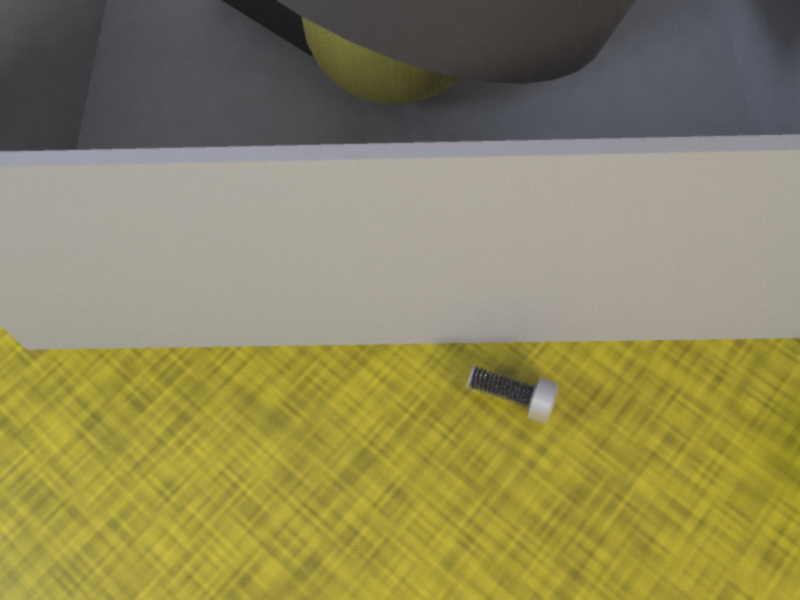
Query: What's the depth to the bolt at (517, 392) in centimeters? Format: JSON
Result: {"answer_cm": 29.9}
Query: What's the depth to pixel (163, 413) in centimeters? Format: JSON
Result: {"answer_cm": 31.1}
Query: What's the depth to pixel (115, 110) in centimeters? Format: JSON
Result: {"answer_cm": 37.1}
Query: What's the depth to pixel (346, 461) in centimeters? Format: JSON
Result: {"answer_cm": 30.1}
